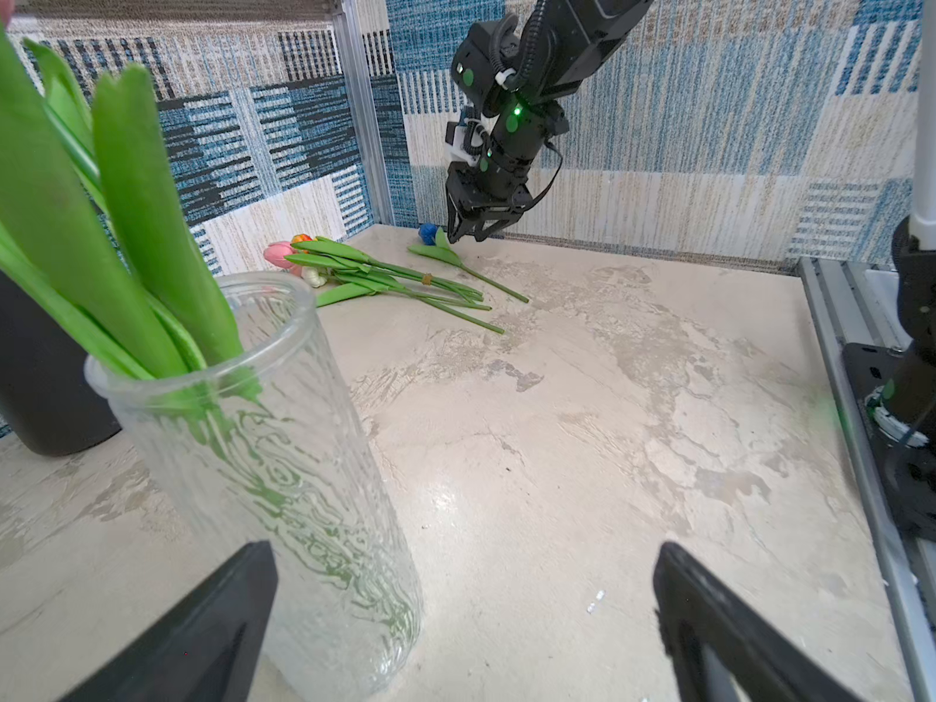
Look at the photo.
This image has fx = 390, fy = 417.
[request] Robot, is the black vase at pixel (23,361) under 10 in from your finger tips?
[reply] nope
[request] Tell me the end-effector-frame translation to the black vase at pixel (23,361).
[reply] 14.1 in left / 2.9 in down / 8.9 in forward
